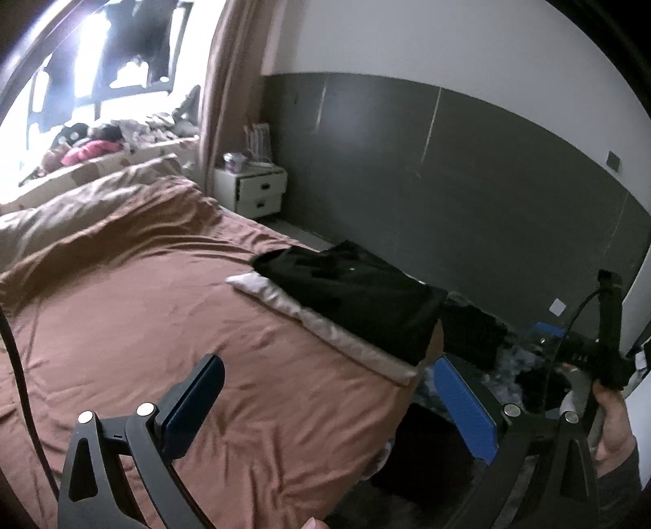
Prompt: Find which of point (x=175, y=362) and point (x=247, y=285) lies farther from the camera. Reply in plain English.
Response: My answer is point (x=247, y=285).

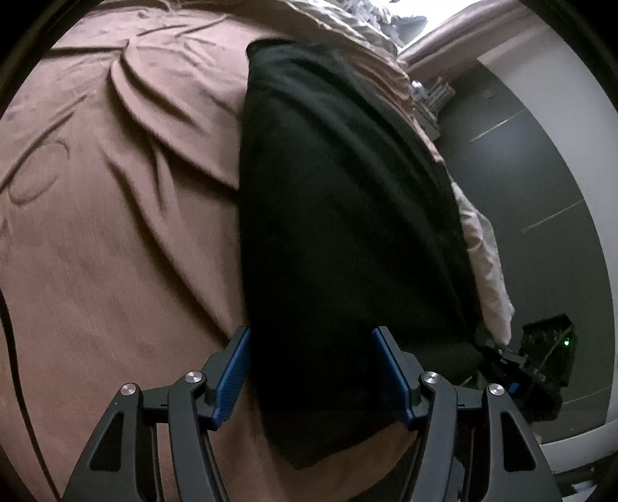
Prompt: Find which of point (x=202, y=329) and point (x=137, y=361) lies farther from the camera. Reply in plain English.
Response: My answer is point (x=202, y=329).

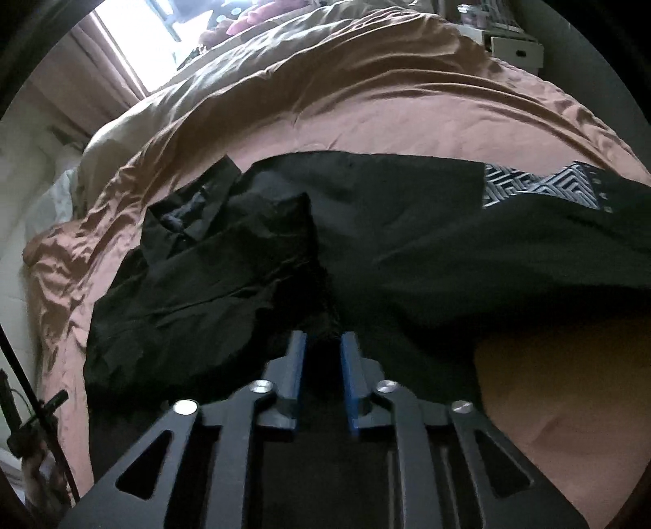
Prompt: Find which of point (x=387, y=156) and point (x=128, y=130) lies farther from the camera. Reply in plain English.
Response: My answer is point (x=128, y=130).

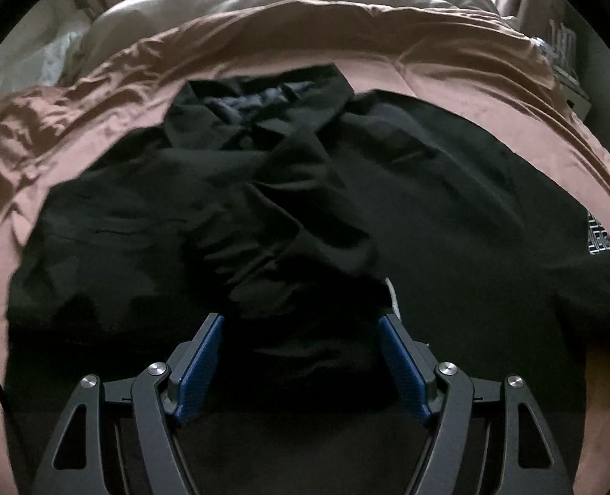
Prompt: Find which of point (x=198, y=458) and point (x=381, y=228) lies farther from the camera. Reply in plain English.
Response: My answer is point (x=381, y=228).

